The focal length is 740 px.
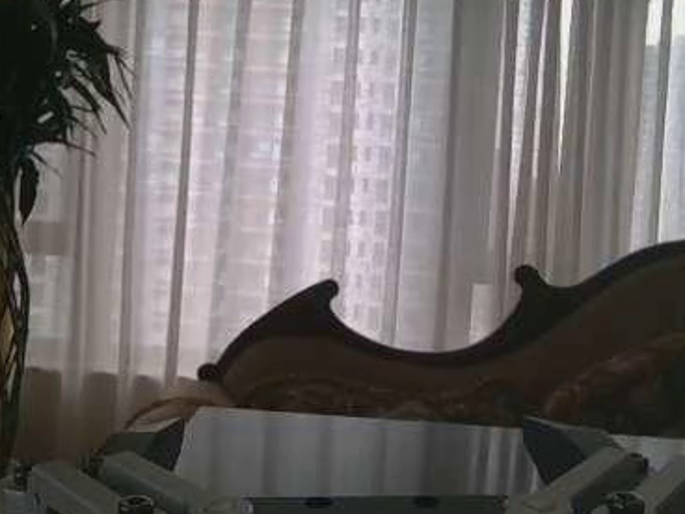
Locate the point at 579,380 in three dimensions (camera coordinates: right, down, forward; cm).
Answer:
(59.5, 31.1, 185.7)

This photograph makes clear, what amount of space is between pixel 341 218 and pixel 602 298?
95.8 centimetres

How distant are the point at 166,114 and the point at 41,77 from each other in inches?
30.19

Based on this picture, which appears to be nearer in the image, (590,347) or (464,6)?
(590,347)

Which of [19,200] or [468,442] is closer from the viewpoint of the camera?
[468,442]

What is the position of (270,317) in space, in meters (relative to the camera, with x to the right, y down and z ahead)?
(-0.200, 0.168, 2.035)

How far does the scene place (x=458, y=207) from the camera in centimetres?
264.6

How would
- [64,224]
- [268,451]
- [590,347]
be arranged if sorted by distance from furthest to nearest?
[64,224] → [590,347] → [268,451]

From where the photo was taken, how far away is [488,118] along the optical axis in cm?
264.8

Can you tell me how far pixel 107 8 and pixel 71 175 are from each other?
61.1 centimetres

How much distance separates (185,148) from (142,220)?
302 mm

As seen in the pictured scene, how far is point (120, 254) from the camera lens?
2.63m

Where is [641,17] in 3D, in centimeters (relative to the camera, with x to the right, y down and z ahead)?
(108.2, -86.8, 269.1)

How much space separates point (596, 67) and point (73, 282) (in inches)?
80.64

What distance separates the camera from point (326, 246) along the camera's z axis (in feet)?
8.62

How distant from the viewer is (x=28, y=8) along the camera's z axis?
66.62 inches

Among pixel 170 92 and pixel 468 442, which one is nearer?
pixel 468 442

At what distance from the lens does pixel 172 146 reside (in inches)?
102.71

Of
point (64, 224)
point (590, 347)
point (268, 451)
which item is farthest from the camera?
point (64, 224)

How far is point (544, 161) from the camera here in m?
2.66

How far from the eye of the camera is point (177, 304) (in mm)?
2598

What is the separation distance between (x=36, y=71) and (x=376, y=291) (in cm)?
134.4

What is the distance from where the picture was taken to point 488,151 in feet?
8.69
